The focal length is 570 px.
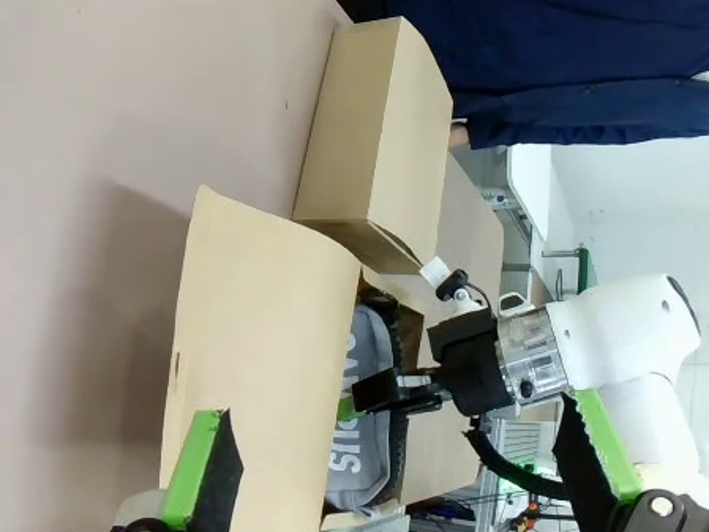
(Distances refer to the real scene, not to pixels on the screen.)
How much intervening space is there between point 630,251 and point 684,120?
2971 millimetres

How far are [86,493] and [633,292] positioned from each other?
462 millimetres

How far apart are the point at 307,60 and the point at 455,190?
0.483 m

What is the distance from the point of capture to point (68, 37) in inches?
12.97

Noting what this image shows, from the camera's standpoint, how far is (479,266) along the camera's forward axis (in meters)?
1.134

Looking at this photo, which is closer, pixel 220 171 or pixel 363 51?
pixel 220 171

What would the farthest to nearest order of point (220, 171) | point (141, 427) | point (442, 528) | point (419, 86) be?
1. point (442, 528)
2. point (419, 86)
3. point (220, 171)
4. point (141, 427)

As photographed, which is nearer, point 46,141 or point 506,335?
point 46,141

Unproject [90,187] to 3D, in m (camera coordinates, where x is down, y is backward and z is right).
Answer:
(-0.053, -0.358, -0.178)

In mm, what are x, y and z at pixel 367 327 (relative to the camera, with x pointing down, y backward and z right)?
(61, -568, 12)

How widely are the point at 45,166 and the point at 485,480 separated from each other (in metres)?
1.920

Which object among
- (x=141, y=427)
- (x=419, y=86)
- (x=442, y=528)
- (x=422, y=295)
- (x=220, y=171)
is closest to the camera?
(x=141, y=427)

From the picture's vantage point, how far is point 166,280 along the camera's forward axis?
425mm

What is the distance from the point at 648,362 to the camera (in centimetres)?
44.0

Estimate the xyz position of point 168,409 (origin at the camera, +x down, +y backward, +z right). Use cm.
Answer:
(8.3, -31.5, -10.9)

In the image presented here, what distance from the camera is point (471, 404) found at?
1.645 feet

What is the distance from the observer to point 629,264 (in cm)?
344.9

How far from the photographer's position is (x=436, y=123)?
2.184 ft

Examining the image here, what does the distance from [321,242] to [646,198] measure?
3455 mm

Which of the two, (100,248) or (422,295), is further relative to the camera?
(422,295)

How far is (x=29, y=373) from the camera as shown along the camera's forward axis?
317 millimetres

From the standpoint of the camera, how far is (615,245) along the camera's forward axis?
3528 mm

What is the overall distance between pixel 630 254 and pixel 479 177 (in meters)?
2.338
